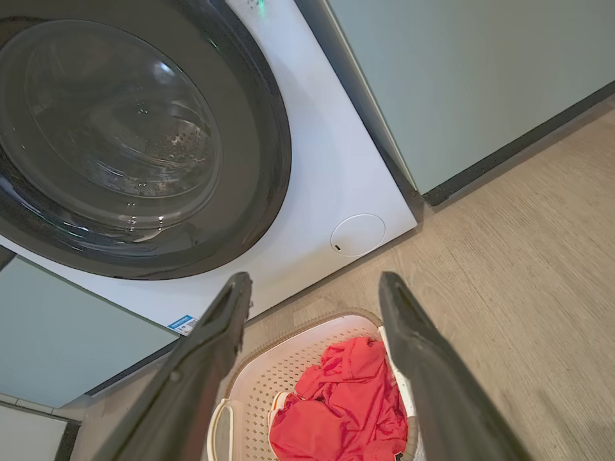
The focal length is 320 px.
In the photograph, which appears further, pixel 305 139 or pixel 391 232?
pixel 391 232

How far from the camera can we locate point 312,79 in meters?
0.43

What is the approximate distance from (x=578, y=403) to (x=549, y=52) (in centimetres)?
50.2

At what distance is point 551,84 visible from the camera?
0.51m

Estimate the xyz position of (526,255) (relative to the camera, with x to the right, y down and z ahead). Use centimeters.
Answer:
(36.2, 4.2, 51.6)

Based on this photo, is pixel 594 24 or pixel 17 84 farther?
pixel 594 24

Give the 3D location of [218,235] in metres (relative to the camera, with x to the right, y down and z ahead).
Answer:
(-0.152, 0.008, 0.538)

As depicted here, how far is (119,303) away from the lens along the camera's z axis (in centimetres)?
65.5

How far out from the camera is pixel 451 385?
0.219 ft

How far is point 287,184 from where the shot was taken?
1.571 ft

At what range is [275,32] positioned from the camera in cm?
38.3

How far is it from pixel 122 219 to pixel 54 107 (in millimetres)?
195

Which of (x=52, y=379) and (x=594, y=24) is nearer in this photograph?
(x=594, y=24)

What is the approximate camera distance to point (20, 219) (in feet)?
1.54

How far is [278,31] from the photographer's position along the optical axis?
15.08 inches

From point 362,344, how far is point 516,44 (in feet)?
1.65

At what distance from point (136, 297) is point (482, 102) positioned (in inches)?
29.07

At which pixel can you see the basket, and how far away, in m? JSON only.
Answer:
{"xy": [287, 365], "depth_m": 0.543}
